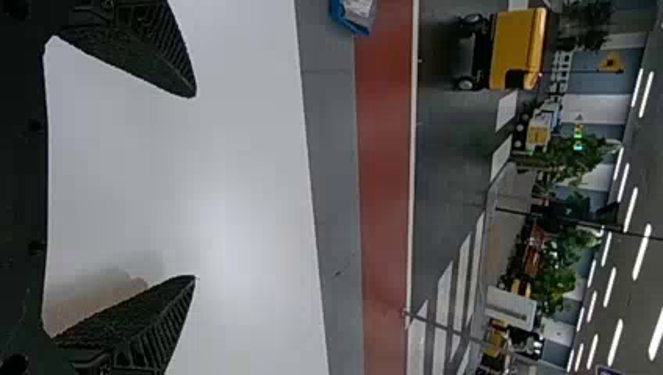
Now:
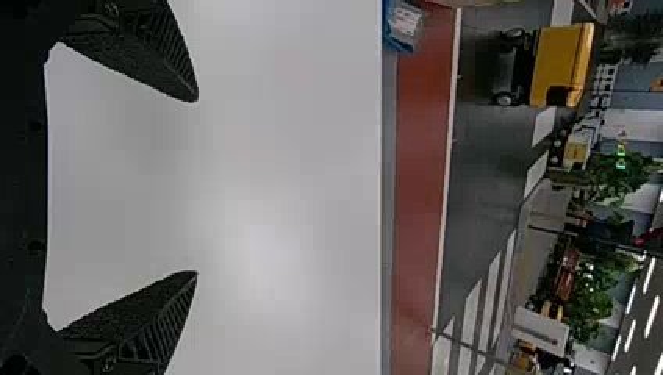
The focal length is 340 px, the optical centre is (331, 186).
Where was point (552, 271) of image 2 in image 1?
[520, 250]
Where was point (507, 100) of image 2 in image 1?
[468, 85]
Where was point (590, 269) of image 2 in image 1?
[554, 247]
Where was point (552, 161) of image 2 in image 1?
[516, 145]
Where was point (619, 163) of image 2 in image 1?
[577, 144]
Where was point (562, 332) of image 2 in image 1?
[530, 307]
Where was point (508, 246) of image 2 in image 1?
[478, 228]
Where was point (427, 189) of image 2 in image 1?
[393, 174]
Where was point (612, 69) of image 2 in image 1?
[567, 56]
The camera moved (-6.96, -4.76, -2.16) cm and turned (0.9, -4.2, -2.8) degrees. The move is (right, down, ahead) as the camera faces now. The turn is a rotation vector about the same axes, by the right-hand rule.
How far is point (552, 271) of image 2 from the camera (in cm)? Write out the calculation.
In image 1: (520, 250)
Lens distortion: small
With the camera's turn undone = (520, 250) rotated by (-0.9, 4.2, 2.8) degrees = (551, 269)
Shift in y = 269 - 271 = -2 px, too small to triangulate
Depth by eye ≈ 1001.0 cm
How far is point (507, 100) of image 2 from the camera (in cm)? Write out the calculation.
In image 1: (468, 85)
Lens distortion: small
With the camera's turn undone = (468, 85) rotated by (-0.9, 4.2, 2.8) degrees = (502, 95)
Shift in x = 502 - 507 = -5 px, too small to triangulate
Depth by eye ≈ 348.6 cm
